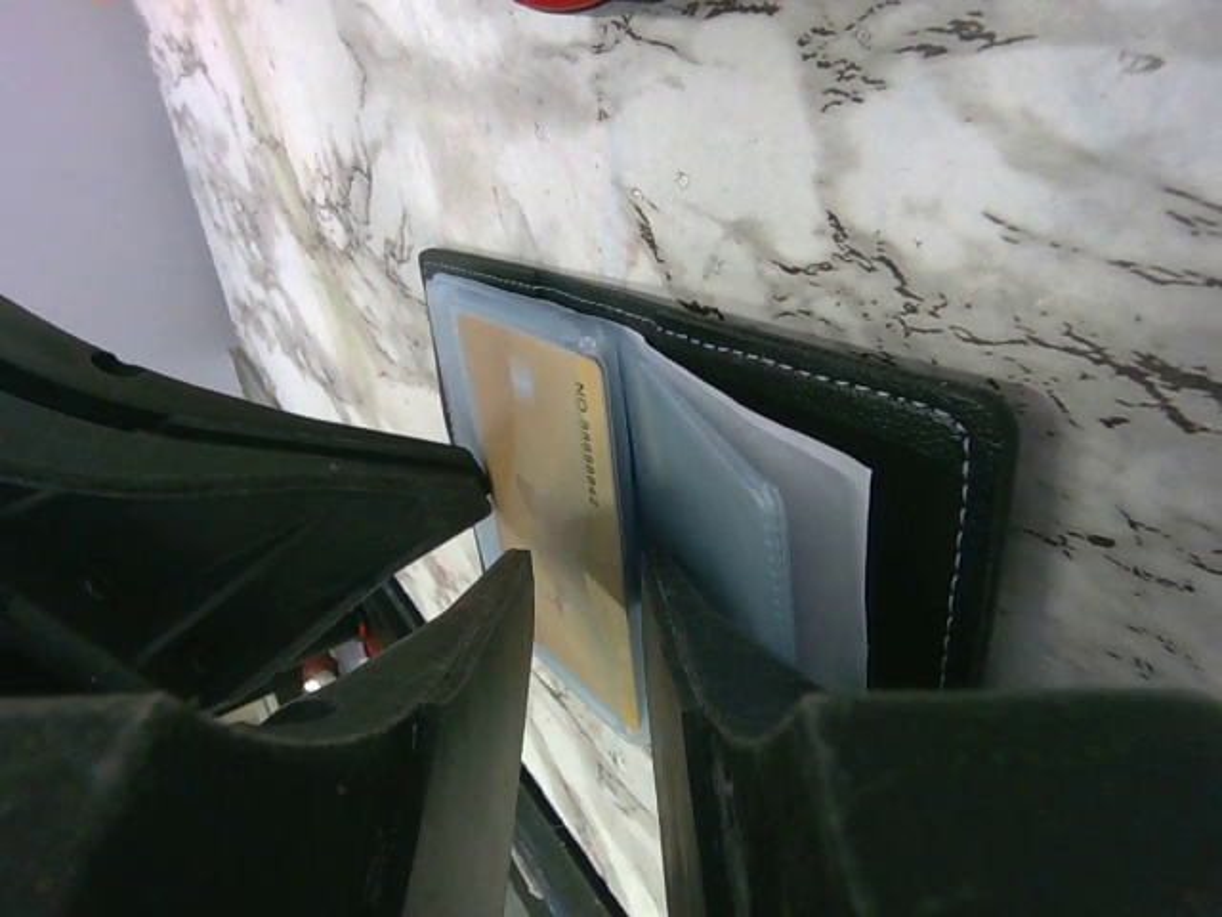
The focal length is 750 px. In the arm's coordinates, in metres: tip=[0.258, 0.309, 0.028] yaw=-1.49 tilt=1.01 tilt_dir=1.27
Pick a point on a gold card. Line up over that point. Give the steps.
Gold card: pixel (537, 392)
Spot straight below the gripper: (599, 555)
Offset right in the picture ~ -0.021 m
Offset up in the picture ~ 0.029 m
Picture right, in the arm's axes = (cos(yaw), sin(yaw)) = (cos(-1.49), sin(-1.49)) = (0.081, -0.997)
Picture up, in the arm's axes = (-sin(yaw), cos(yaw)) = (0.997, 0.081)
Move = offset right * picture right + offset up * picture up = -0.021 * (0.081, -0.997) + 0.029 * (0.997, 0.081) = (0.027, 0.023) m
Target = tip + move = (0.258, 0.309) + (0.027, 0.023) = (0.285, 0.332) m
Length of the move = sqrt(0.027**2 + 0.023**2) = 0.035 m
Lined up before the move (within 0.02 m)? 0.035 >= 0.02, so no
